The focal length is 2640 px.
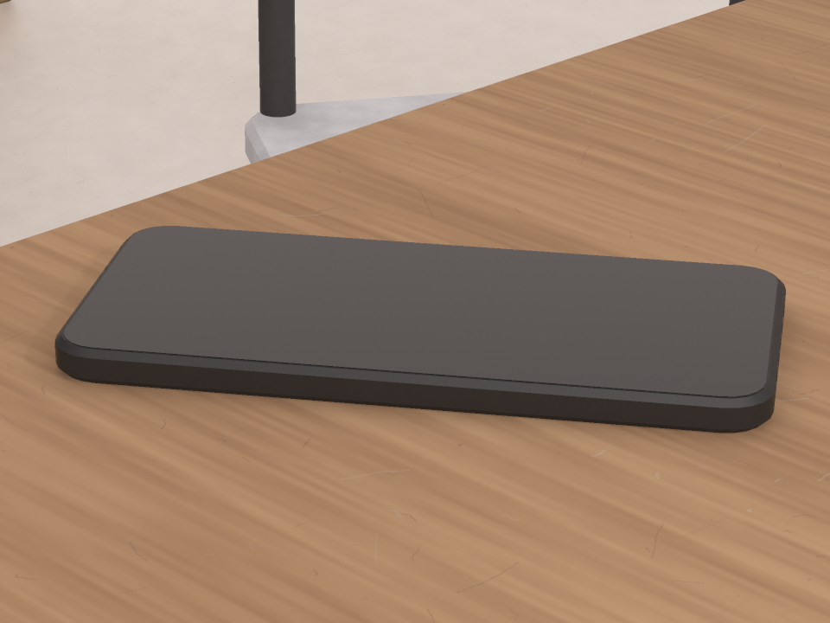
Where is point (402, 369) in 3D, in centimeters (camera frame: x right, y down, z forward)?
(-0.3, 1.2, 56.0)

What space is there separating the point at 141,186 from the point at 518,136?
2491 mm

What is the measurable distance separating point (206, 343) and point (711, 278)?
0.119 metres

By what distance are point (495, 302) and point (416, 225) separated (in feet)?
0.228

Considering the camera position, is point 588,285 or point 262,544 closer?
point 262,544

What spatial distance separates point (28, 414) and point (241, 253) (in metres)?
0.081

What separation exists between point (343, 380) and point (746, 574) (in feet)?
0.347

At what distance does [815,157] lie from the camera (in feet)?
2.308

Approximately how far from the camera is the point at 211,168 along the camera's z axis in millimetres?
3239

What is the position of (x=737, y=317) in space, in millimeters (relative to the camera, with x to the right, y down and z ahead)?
(71, 1, 586)

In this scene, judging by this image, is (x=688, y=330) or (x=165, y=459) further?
(x=688, y=330)

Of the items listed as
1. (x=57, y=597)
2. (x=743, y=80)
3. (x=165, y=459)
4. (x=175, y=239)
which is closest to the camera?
(x=57, y=597)

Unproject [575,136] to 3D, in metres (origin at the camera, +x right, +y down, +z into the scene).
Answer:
(0.044, -0.048, 0.717)

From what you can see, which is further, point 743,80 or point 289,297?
point 743,80

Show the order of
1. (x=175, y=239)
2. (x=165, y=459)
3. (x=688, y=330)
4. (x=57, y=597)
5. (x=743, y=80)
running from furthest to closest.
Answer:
(x=743, y=80) > (x=175, y=239) > (x=688, y=330) > (x=165, y=459) > (x=57, y=597)

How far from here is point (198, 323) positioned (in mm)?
581

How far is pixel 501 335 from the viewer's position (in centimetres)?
57.6

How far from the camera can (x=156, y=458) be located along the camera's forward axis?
53.9cm

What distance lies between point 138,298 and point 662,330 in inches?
4.62

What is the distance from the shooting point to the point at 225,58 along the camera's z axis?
3631 millimetres

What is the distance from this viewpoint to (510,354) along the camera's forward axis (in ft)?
1.860

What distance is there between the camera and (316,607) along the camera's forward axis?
48.4cm

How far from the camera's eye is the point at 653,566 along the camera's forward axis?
0.499 m
